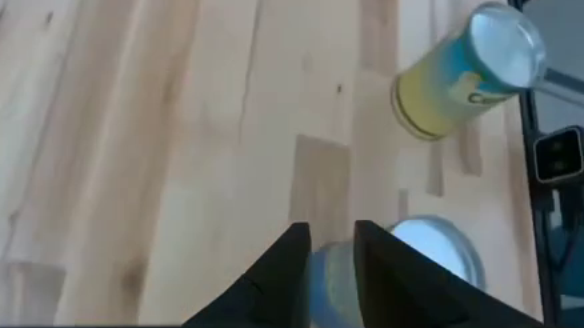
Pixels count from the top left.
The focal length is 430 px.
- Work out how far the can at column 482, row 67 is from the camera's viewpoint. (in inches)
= 11.3
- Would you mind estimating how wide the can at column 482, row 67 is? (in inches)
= 2.3
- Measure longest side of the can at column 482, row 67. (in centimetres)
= 11.7
